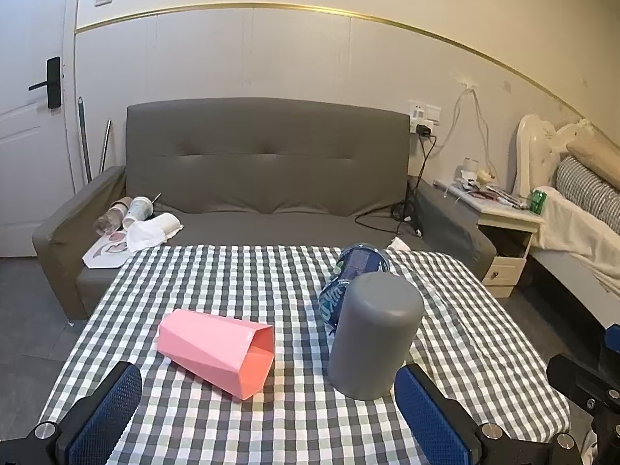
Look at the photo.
Question: the pink cup, width
Give it in cm. Return JSON.
Answer: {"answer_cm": 5.7}

Question: Can you estimate how long the pink cup is, in cm? Return JSON.
Answer: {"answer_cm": 11.0}

Question: What distance separates the pink cup from the camera, in cm? Return JSON.
Answer: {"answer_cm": 23.6}

